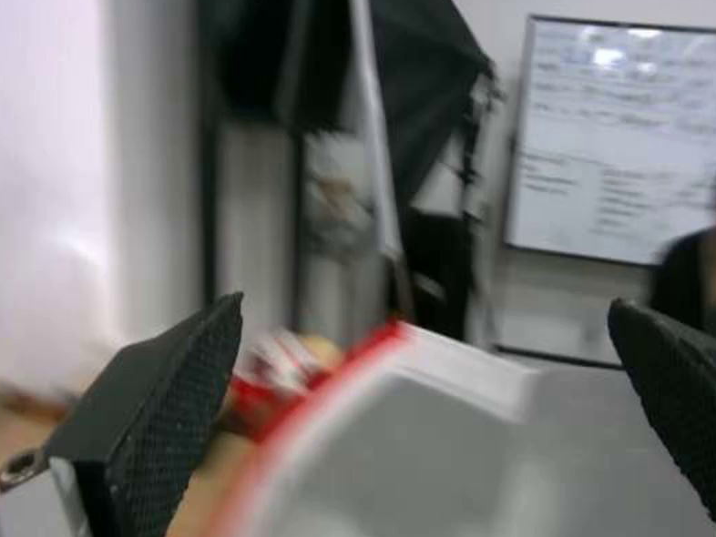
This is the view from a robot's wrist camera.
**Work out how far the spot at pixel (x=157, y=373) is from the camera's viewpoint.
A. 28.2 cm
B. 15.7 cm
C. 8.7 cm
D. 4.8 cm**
C

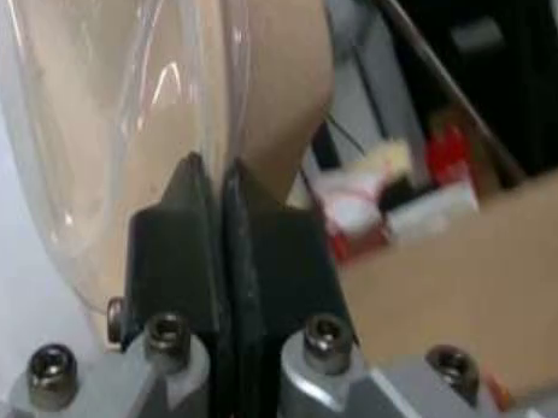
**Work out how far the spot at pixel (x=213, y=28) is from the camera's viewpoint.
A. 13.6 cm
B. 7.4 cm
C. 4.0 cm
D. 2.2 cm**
A

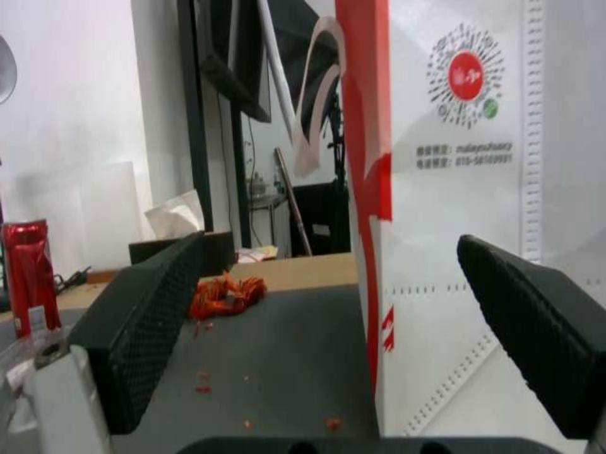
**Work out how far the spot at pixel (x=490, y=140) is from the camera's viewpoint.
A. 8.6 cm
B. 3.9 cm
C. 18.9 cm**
C

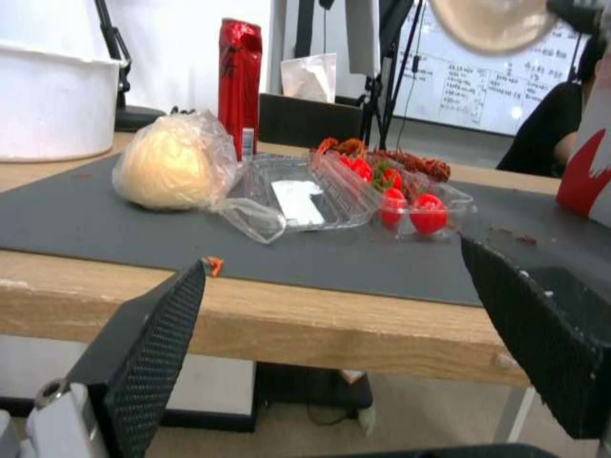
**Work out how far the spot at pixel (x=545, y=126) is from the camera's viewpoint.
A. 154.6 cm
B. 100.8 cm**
A

